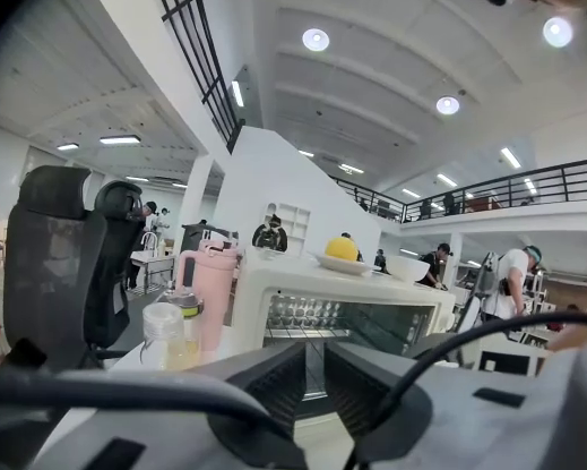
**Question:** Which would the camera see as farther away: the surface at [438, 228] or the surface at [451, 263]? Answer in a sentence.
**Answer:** Of the surface at [438, 228] and the surface at [451, 263], the camera is farther from the surface at [438, 228].

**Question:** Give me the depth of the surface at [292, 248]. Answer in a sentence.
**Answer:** The surface at [292, 248] is at a depth of 3.63 m.

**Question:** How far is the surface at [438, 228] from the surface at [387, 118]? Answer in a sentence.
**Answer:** The distance separating the surface at [438, 228] and the surface at [387, 118] is roughly 3.46 m.

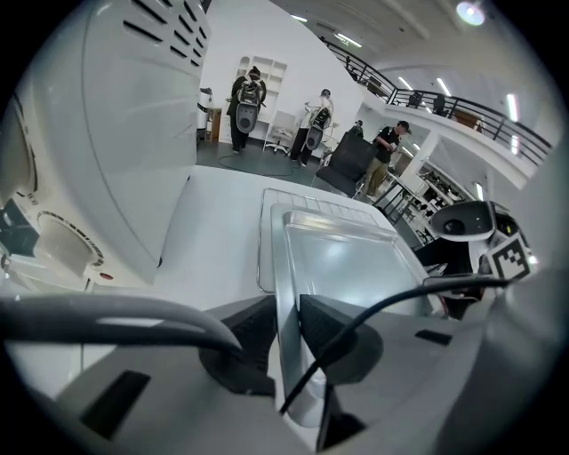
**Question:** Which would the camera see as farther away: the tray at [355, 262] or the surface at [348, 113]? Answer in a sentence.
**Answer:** Of the tray at [355, 262] and the surface at [348, 113], the camera is farther from the surface at [348, 113].

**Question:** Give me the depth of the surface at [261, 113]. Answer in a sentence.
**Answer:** The surface at [261, 113] is at a depth of 2.32 m.

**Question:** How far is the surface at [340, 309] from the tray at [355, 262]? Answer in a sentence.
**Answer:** The distance separating the surface at [340, 309] and the tray at [355, 262] is roughly 0.13 m.

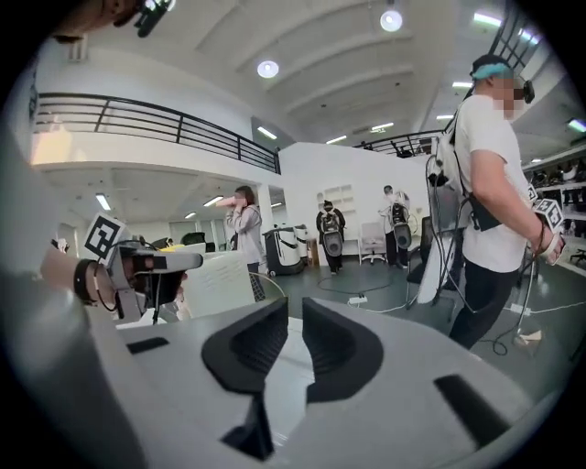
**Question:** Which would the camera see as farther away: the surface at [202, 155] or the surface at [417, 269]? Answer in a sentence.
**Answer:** Of the surface at [202, 155] and the surface at [417, 269], the camera is farther from the surface at [202, 155].

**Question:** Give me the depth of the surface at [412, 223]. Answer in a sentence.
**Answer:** The surface at [412, 223] is at a depth of 2.45 m.

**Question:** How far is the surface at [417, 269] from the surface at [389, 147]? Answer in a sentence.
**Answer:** The distance separating the surface at [417, 269] and the surface at [389, 147] is roughly 4.39 m.

